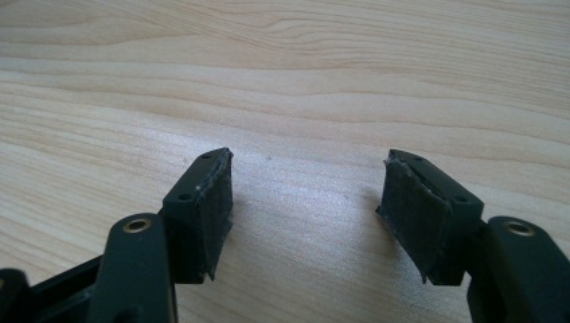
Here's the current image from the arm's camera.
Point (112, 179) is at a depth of 4.4 inches.
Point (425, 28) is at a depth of 6.2 inches.
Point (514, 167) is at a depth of 4.6 inches.
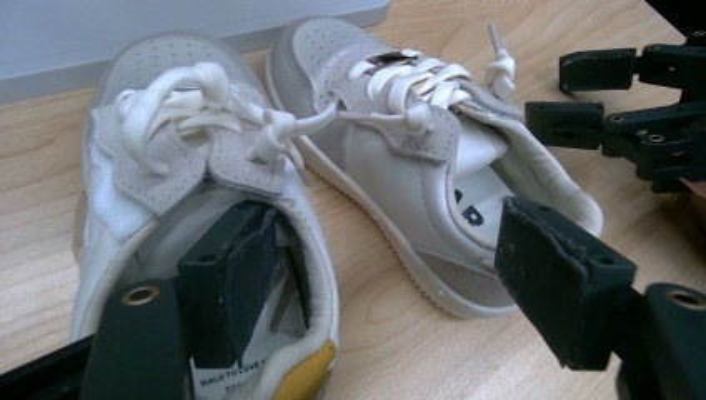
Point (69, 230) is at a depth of 5.4 inches.
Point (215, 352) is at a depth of 2.6 inches.
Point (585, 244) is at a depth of 2.8 inches.
